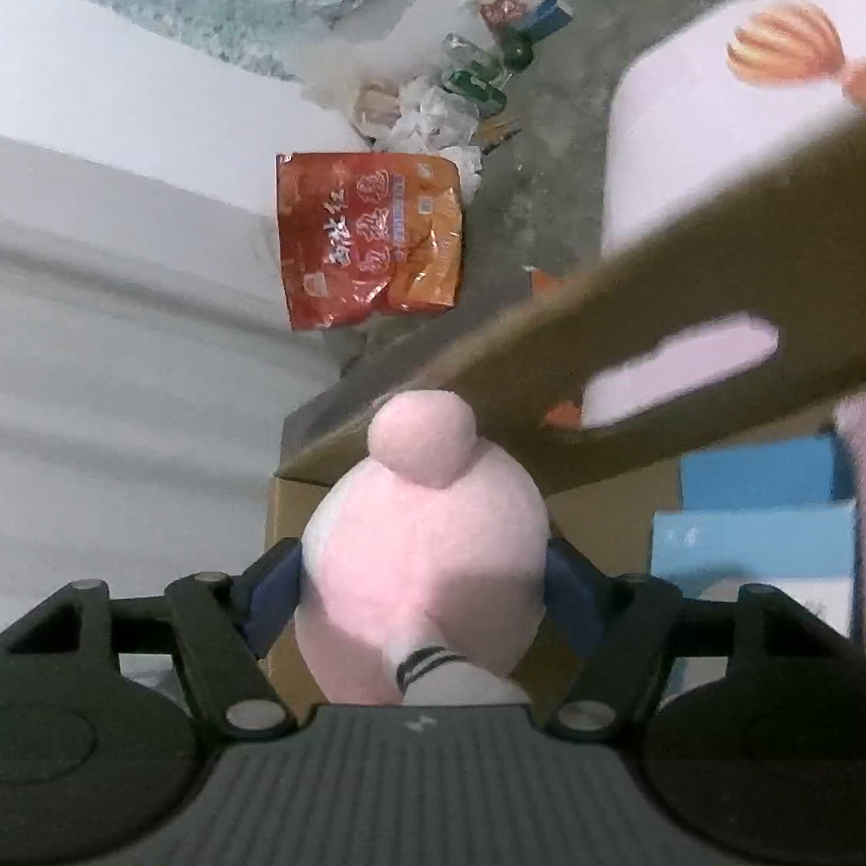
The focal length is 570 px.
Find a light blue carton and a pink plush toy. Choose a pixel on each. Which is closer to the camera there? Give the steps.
Light blue carton: pixel (758, 546), depth: about 16.2 cm
Pink plush toy: pixel (424, 554), depth: about 12.1 cm
Comparison: 12.1 < 16.2
Answer: pink plush toy
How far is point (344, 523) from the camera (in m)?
0.127
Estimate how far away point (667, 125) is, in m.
0.248
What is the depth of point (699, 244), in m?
0.113
